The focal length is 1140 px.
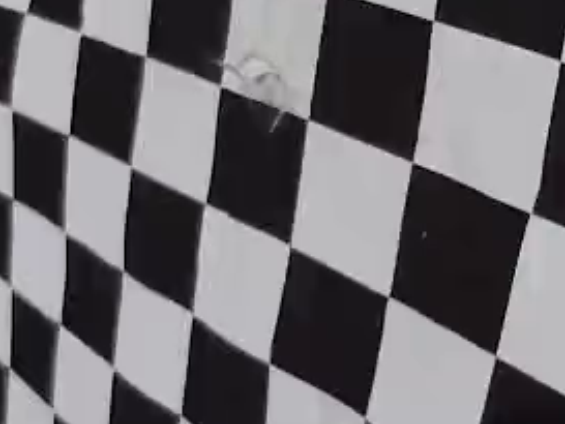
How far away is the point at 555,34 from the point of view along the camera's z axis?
0.442 feet

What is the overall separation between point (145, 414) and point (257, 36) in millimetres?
78

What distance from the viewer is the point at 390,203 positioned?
15.9 cm

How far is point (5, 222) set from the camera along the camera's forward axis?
236 millimetres

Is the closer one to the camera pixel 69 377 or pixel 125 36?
pixel 125 36

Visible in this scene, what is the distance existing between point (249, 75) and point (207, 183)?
2.1cm

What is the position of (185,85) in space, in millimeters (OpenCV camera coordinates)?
(-16, -21, 187)

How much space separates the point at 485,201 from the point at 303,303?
0.129ft

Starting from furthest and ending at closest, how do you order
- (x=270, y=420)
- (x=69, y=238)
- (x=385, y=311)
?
1. (x=69, y=238)
2. (x=270, y=420)
3. (x=385, y=311)

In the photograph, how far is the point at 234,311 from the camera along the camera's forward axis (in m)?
0.19

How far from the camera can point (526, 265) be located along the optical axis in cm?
14.4

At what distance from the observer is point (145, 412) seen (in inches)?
8.27

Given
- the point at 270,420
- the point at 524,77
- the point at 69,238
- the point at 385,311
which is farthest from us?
the point at 69,238

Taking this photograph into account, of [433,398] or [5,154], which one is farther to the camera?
[5,154]

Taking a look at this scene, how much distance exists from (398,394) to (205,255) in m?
0.04

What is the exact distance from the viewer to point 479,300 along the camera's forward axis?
0.493 ft

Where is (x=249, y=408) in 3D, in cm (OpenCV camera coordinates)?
(-0.5, 3.3, 18.8)

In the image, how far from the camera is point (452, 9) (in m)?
0.15

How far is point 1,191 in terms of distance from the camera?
0.23 metres

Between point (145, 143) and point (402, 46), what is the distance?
0.198 ft

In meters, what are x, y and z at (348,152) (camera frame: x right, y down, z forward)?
(0.009, -0.009, 0.163)

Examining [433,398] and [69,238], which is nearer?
[433,398]
